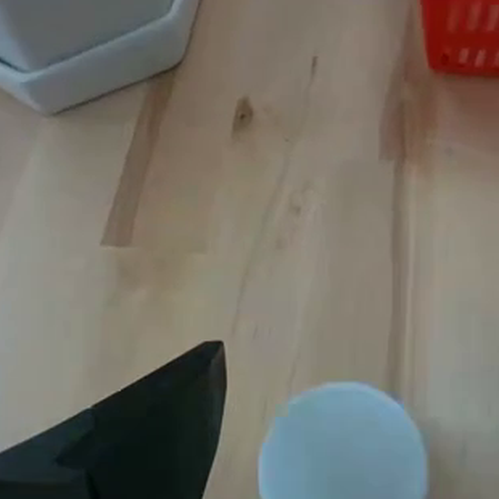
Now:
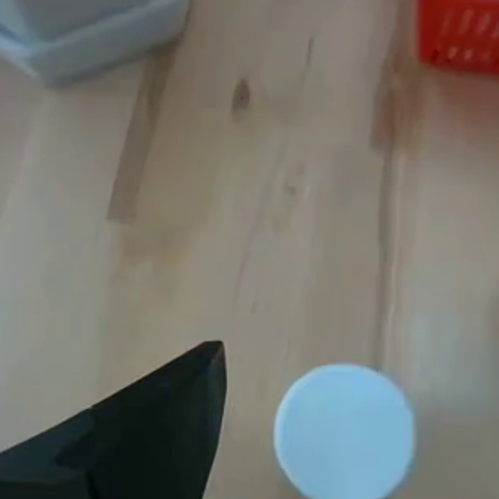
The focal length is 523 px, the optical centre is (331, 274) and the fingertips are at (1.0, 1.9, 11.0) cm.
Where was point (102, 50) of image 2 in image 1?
[100, 75]
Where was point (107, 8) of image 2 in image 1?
[102, 30]
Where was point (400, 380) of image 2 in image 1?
[414, 406]
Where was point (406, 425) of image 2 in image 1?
[414, 451]
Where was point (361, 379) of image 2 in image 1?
[360, 397]
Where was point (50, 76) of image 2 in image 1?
[49, 104]
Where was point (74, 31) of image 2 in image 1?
[72, 57]
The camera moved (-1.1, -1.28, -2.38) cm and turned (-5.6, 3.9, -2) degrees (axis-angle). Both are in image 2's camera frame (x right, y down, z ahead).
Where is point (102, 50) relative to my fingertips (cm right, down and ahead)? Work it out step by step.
In image 1: (100, 75)
Lens distortion: small
With the camera's turn undone = (100, 75) rotated by (5.6, -3.9, 2) degrees = (53, -3)
Disparity in y = -3 − 50 = -53 px
Pixels from centre = -3 − 274 = -277 px
Depth = (focal length × move down − pixels from centre × move ahead) / disparity = (523 × (-1.28) − (-277) × (-2.38)) / (-53) = (-669.44 − 659.26) / (-53) = -1328.7 / (-53) = 25.1 cm
Right of the camera ≈ -11.1 cm
Down from the camera ≈ -10.9 cm
Offset = (right, down, depth) − fingertips = (-11.1, -10.9, 25.1) − (1.0, 1.9, 11.0) = (-12.1, -12.8, 14.1) cm
Is that point where the fingertips would close? no
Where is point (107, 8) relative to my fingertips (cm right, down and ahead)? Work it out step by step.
In image 1: (102, 30)
Lens distortion: small
With the camera's turn undone = (102, 30) rotated by (5.6, -3.9, 2) degrees = (55, -55)
Disparity in y = -55 − 8 = -63 px
Pixels from centre = -55 − 274 = -329 px
Depth = (focal length × move down − pixels from centre × move ahead) / disparity = (523 × (-1.28) − (-329) × (-2.38)) / (-63) = (-669.44 − 783.02) / (-63) = -1452.46 / (-63) = 23.1 cm
Right of the camera ≈ -10.0 cm
Down from the camera ≈ -11.9 cm
Offset = (right, down, depth) − fingertips = (-10.0, -11.9, 23.1) − (1.0, 1.9, 11.0) = (-11.0, -13.8, 12.1) cm
Is that point where the fingertips would close? no
